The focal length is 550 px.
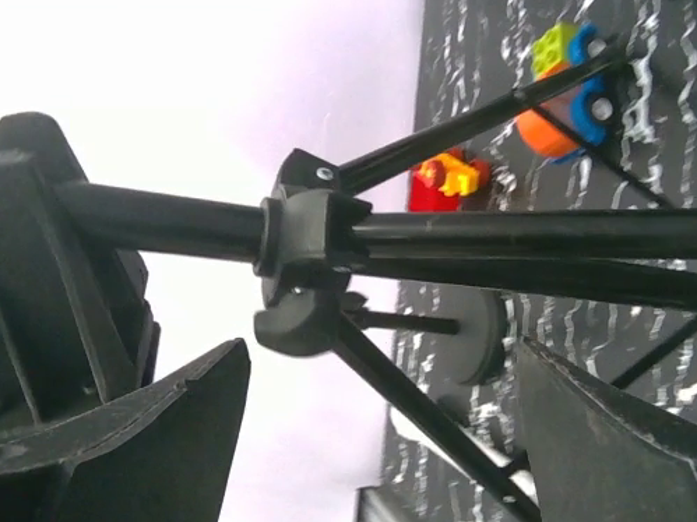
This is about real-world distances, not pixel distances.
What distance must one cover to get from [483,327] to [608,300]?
0.926 ft

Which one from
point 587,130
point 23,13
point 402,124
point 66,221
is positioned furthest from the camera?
point 402,124

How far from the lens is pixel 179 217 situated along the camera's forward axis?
0.545 ft

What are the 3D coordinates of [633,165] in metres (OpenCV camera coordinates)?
(0.199, -0.067, 0.371)

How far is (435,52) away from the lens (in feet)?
2.33

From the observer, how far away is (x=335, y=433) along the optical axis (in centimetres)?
77.3

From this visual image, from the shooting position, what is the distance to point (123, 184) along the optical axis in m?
0.70

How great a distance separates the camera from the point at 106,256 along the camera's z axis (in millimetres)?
173

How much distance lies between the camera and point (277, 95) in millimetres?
752

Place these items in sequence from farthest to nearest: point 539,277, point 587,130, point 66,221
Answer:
point 587,130, point 539,277, point 66,221

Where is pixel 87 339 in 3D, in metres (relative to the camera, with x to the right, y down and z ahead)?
(-0.074, 0.023, 0.160)

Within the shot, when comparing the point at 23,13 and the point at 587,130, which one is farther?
the point at 23,13

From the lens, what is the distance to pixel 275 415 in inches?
29.49

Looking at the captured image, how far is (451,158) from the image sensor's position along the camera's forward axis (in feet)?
1.81

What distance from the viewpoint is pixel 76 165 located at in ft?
0.56

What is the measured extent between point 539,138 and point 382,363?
27.3 cm

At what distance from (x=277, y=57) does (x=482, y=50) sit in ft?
0.96

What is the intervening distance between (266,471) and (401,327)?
358 millimetres

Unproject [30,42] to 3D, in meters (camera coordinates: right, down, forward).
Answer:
(-0.370, -0.254, 0.669)

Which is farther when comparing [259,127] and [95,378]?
[259,127]

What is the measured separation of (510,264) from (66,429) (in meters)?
0.15

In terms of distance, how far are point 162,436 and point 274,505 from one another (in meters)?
0.73

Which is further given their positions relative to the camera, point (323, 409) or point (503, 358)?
point (323, 409)
